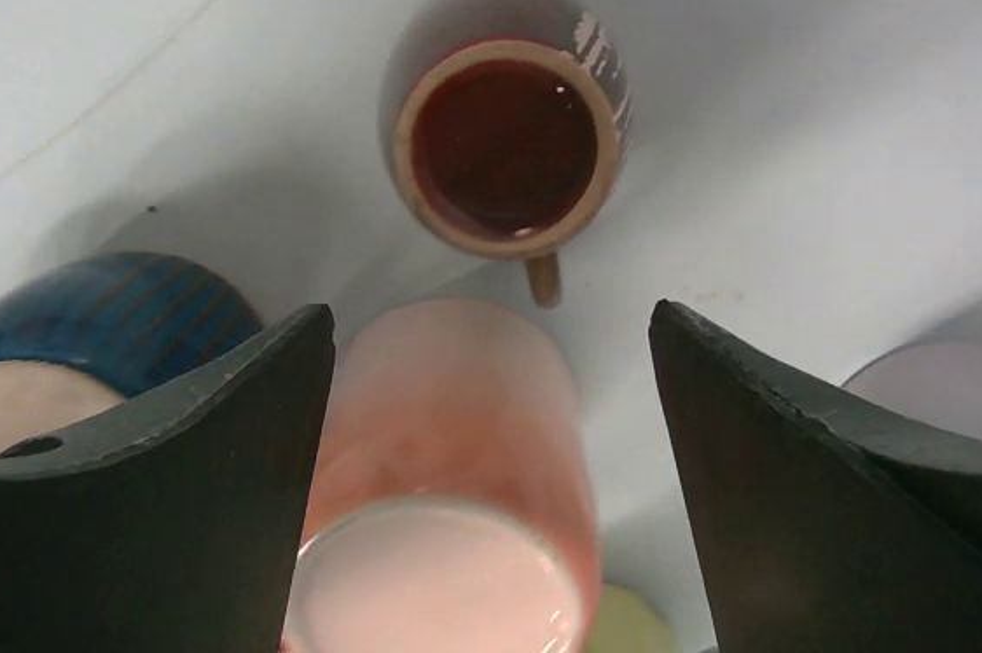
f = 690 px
> Find: distance between gripper tips and the mug seen at (505,110). (Unit: centimetres)
4.6 cm.
